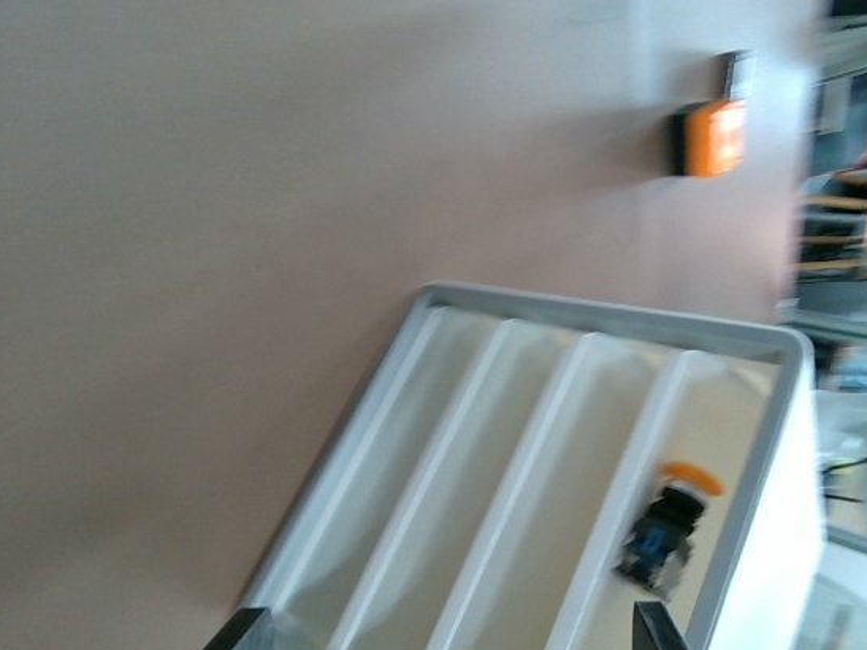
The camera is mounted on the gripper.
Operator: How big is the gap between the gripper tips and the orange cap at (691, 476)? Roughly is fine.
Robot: about 24 cm
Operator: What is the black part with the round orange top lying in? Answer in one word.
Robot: Tray
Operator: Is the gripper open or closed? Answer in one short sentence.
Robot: The gripper is open.
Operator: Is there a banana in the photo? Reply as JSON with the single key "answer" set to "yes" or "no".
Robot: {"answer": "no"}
